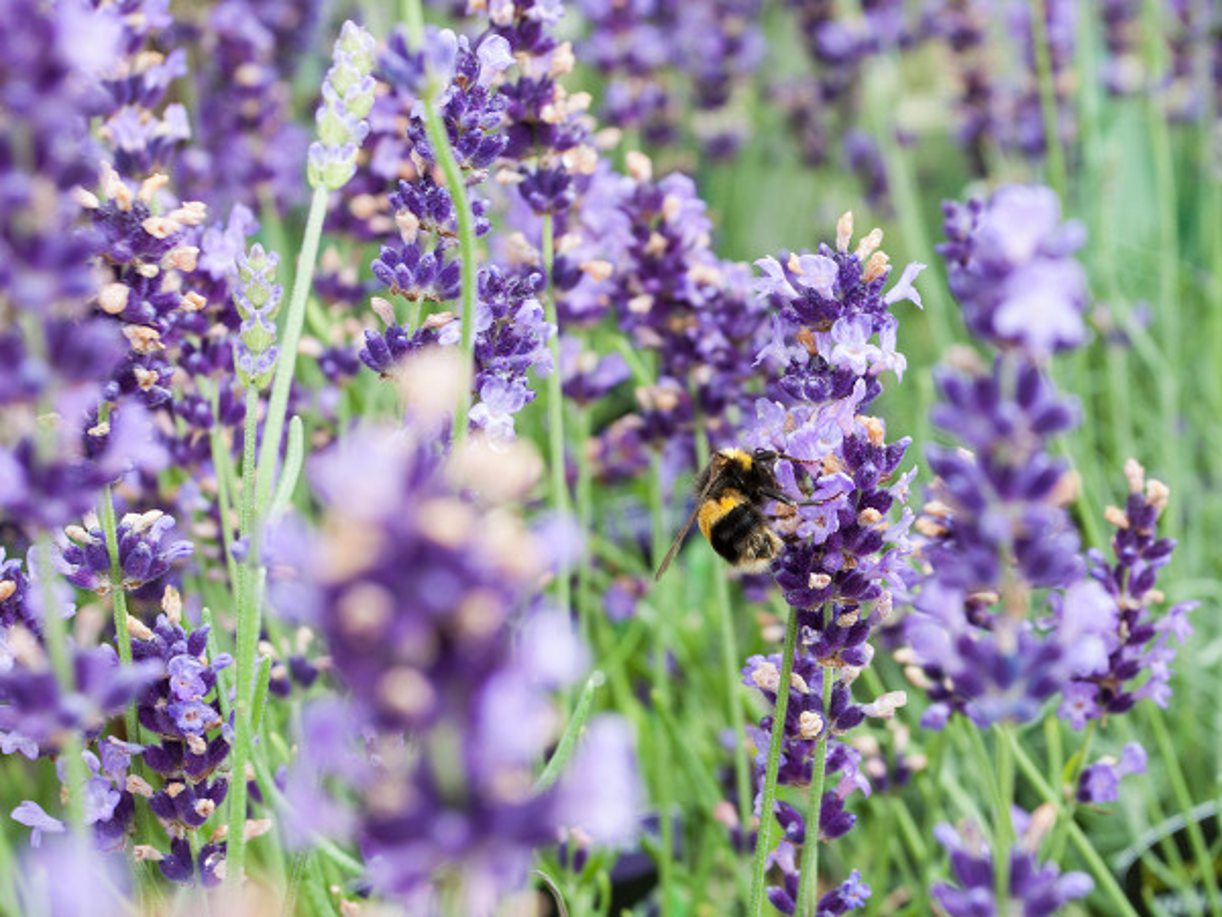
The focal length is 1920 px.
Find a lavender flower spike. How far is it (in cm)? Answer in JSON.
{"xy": [343, 111], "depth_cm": 24.0}
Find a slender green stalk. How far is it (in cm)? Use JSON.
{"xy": [251, 524], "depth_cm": 23.2}
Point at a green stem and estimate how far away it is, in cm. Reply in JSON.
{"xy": [243, 646], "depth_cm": 22.3}
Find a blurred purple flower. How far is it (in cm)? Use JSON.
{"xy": [436, 675], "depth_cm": 16.5}
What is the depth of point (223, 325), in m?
0.29
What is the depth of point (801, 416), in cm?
25.0
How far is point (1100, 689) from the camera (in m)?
0.27
